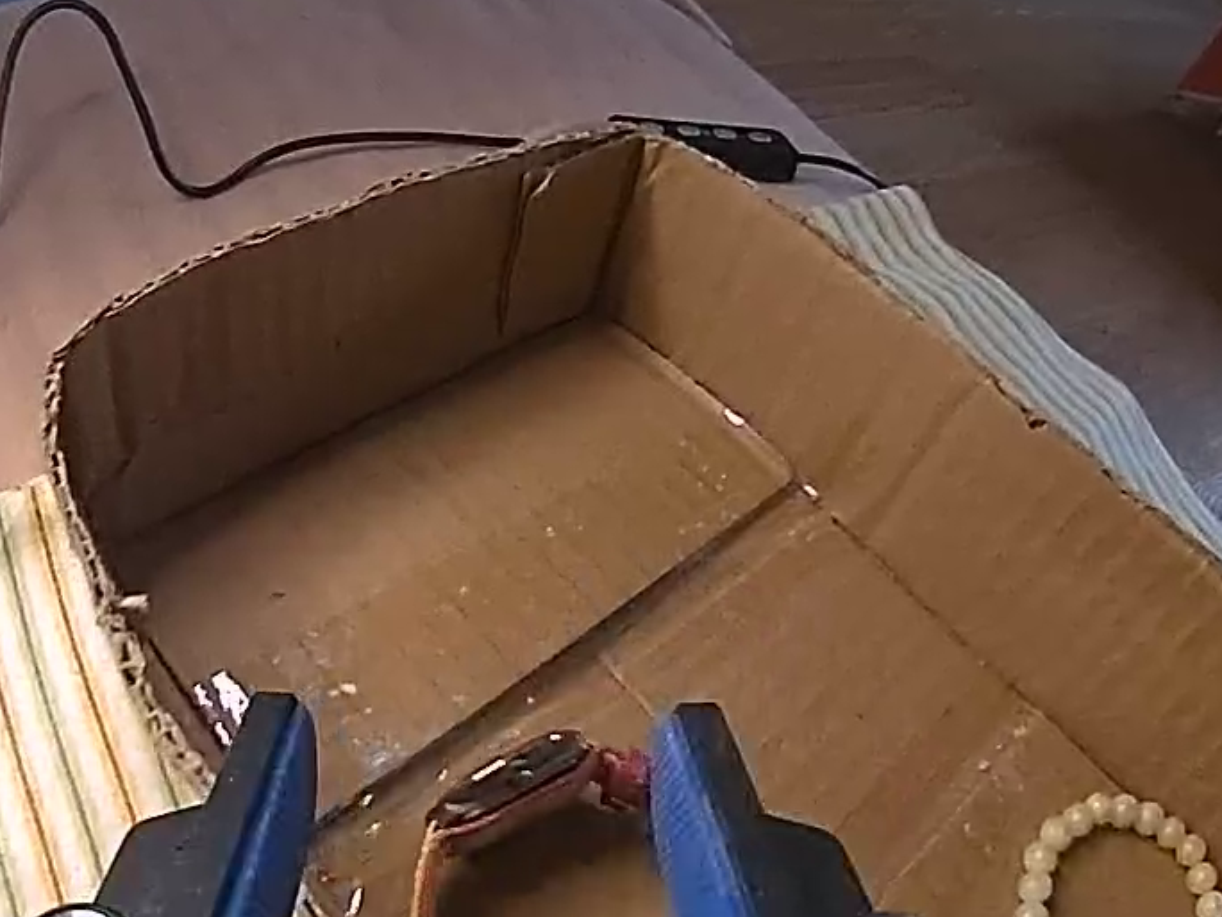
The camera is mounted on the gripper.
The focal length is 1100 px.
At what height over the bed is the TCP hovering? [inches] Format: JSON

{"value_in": 3.4}

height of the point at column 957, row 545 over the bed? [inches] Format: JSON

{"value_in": 1.0}

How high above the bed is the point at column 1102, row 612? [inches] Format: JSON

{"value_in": 1.5}

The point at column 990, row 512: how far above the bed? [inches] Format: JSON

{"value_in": 1.5}

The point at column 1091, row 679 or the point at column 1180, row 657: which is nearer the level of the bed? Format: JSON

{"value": "point at column 1091, row 679"}

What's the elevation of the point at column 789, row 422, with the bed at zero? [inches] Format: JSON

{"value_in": 0.8}

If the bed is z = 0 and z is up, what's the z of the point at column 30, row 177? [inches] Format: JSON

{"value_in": 0.0}

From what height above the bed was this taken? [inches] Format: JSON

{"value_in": 8.1}

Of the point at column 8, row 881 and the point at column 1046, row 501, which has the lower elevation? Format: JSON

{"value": "point at column 8, row 881"}

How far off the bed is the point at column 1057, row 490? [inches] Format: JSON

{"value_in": 2.1}

